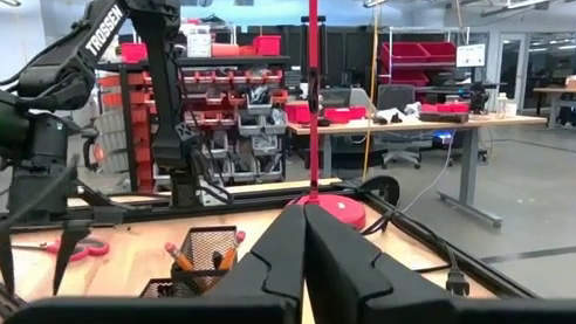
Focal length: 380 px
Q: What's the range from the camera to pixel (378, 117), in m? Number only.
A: 2.541
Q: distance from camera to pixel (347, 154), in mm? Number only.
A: 3042
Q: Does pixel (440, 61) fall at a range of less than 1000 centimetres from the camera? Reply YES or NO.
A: YES
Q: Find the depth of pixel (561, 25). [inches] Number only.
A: 217.5
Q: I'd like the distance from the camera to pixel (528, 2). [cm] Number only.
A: 525.8
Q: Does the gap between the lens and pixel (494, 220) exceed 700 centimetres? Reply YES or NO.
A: NO
